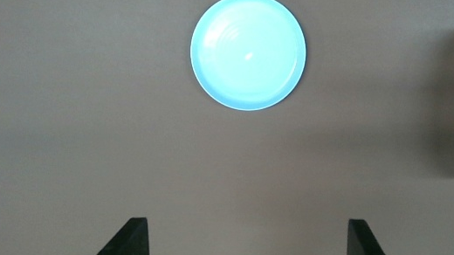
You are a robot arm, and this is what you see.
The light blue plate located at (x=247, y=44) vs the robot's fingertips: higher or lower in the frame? higher
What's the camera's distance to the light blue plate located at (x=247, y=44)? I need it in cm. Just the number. 55.1
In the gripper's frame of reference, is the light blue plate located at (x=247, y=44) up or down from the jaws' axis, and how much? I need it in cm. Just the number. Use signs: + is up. +13.4
